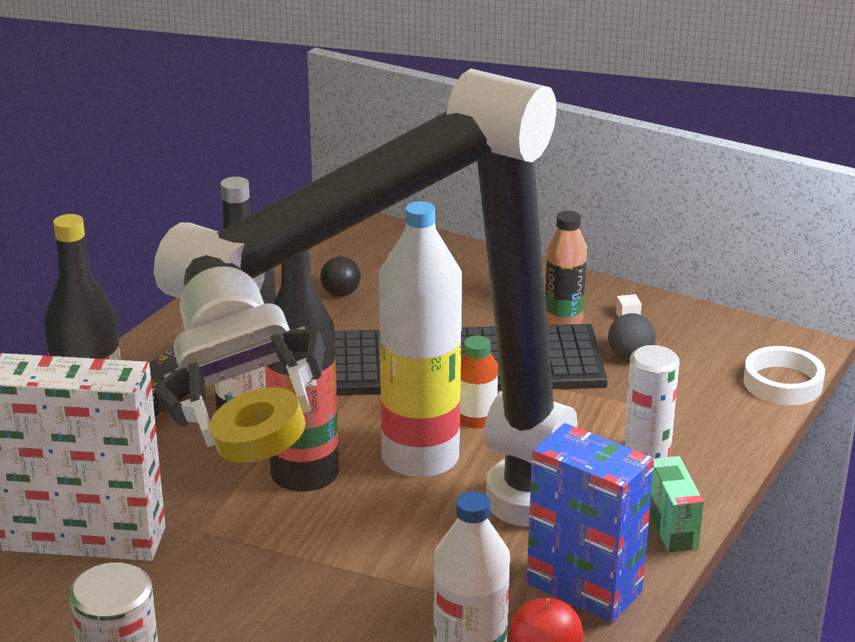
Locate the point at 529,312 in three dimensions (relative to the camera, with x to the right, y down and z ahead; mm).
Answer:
(99, -9, 1606)

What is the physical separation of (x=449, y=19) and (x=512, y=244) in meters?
3.171

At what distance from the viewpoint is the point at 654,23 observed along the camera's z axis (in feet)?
14.728

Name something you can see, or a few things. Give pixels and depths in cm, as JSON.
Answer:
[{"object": "box", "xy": [589, 521], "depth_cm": 158.8}, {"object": "ball", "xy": [630, 334], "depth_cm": 200.8}]

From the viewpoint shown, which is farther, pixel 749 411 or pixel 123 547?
pixel 749 411

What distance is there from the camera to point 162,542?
1.737 metres

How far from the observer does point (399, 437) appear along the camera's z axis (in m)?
1.816

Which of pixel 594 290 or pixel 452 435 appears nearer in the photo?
pixel 452 435

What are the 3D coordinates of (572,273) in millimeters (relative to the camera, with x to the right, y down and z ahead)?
(181, -59, 2074)

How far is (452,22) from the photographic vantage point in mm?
4626

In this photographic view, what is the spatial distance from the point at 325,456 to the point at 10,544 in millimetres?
342

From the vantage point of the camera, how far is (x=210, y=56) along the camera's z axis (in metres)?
4.696

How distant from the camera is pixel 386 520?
1769 mm

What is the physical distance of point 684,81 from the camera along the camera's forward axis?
4.548 m

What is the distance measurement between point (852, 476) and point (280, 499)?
1.506 meters

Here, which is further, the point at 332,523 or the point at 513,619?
the point at 332,523

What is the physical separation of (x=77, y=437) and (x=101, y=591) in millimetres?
195

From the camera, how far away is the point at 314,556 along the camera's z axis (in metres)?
1.717
